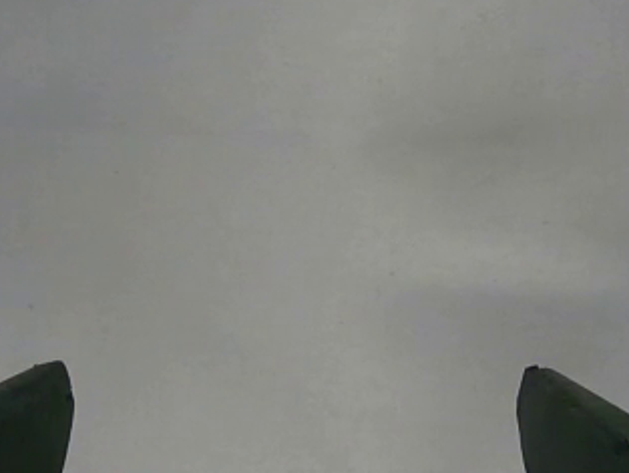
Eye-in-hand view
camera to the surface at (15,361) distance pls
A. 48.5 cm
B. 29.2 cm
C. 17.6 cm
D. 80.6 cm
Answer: B
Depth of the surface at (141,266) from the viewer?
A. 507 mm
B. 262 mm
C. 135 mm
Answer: B
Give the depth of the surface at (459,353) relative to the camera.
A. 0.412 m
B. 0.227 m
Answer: B
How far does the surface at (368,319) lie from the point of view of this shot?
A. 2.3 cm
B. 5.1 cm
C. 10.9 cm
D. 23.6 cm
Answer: D
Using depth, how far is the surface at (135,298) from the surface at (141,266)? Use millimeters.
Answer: 12 mm
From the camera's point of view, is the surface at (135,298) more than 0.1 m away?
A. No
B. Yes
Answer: B
